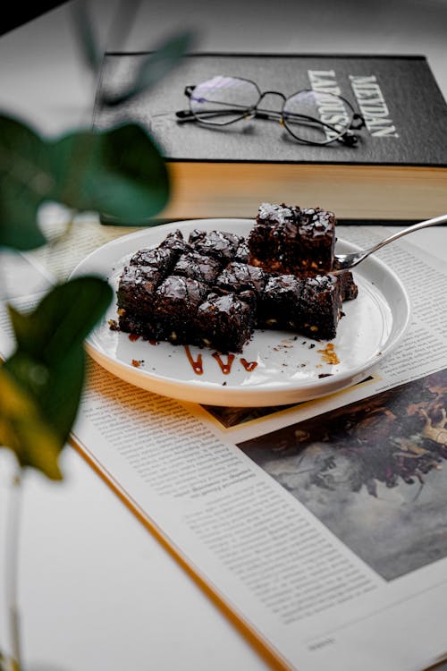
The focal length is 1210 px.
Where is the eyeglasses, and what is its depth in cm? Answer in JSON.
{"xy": [292, 114], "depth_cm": 91.8}
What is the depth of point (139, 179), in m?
0.39
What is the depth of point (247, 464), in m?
0.65
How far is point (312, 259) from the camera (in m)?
0.74
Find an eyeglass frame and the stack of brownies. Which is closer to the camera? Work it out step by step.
Eyeglass frame: at (279, 116), depth ≈ 92.3 cm
Stack of brownies: at (237, 282), depth ≈ 73.5 cm
Depths: 73.5 < 92.3
Closer: stack of brownies
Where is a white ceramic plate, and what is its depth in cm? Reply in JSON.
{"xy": [265, 348], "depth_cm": 72.7}
